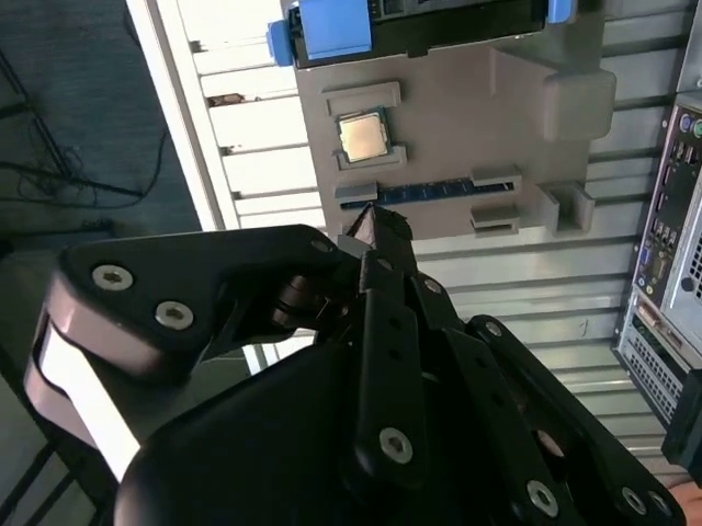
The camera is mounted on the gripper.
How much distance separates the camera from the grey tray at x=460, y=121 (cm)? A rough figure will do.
33

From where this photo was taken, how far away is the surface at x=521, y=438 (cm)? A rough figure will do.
8

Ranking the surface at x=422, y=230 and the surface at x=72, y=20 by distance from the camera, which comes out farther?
surface at x=72, y=20

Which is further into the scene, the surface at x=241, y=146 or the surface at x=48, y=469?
surface at x=48, y=469

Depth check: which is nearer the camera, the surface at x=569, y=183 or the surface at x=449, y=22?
surface at x=449, y=22

